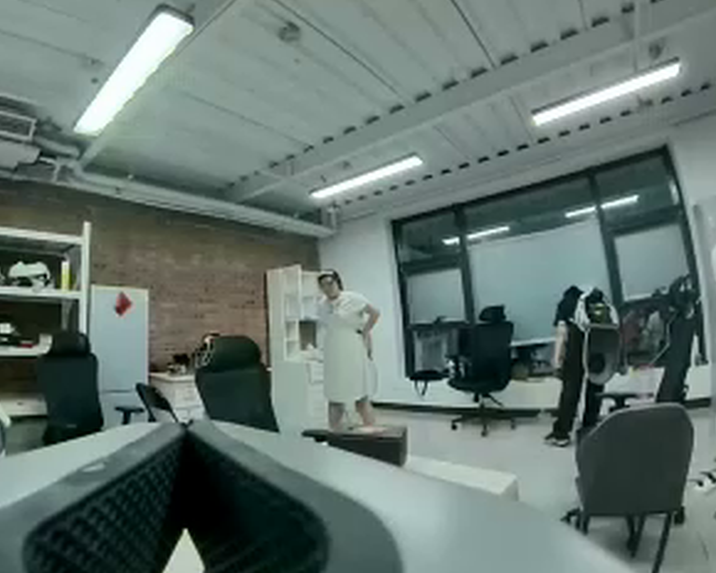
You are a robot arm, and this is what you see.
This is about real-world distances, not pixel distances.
<question>Work out how far the spot at x=181, y=253 is from the spot at x=169, y=366. No need to be exact. Spell it out.</question>
<answer>One hundred twenty-seven centimetres</answer>
<question>Find the depth of the spot at x=186, y=270. No need to be exact. Spell it out.</question>
<answer>Three hundred eighty-three centimetres</answer>
<question>Camera-to-spot at x=90, y=401 range? No need to be exact. Spell it out.</question>
<answer>Two hundred eleven centimetres</answer>
<question>Which is at a greater distance from the camera, the spot at x=159, y=307 or the spot at x=492, y=403?</question>
<answer>The spot at x=492, y=403</answer>
<question>Camera distance of the spot at x=262, y=104? No need to be exact. Spell it out.</question>
<answer>Two hundred seventy-six centimetres</answer>
<question>Roughly how far is the spot at x=186, y=270 from the spot at x=492, y=403 in the actual scene? No need to be exact. Spell it out.</question>
<answer>Three hundred ninety-eight centimetres</answer>
<question>Estimate depth: the spot at x=169, y=366. No need to be exact. Spell it out.</question>
<answer>Three hundred forty centimetres</answer>
